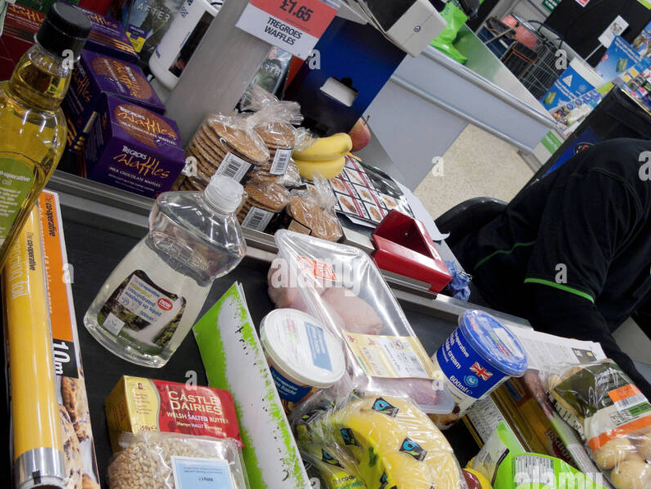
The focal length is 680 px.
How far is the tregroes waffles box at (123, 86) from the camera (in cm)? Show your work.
Endpoints: (63, 106), (164, 106)
True size: about 21.8 cm
Size in pixels = 164 - 63 = 101 px
Depth = focal length * true size / size in pixels = 680 * 21.8 / 101 = 146.8 cm
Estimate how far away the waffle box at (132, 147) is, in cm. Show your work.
Endpoints: (85, 135), (184, 165)
True size: about 20.2 cm
Size in pixels = sqrt((184 - 85)^2 + (165 - 135)^2) = 103 px
Depth = focal length * true size / size in pixels = 680 * 20.2 / 103 = 133.4 cm
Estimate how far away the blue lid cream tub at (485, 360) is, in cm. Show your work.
Endpoints: (432, 417), (525, 353)
True size: about 21.3 cm
Size in pixels = sqrt((525 - 432)^2 + (417 - 353)^2) = 113 px
Depth = focal length * true size / size in pixels = 680 * 21.3 / 113 = 128.2 cm
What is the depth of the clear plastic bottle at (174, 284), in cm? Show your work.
Endpoints: (230, 177), (117, 356)
True size: about 32.1 cm
Size in pixels = sqrt((230 - 117)^2 + (356 - 177)^2) = 212 px
Depth = focal length * true size / size in pixels = 680 * 32.1 / 212 = 103.0 cm
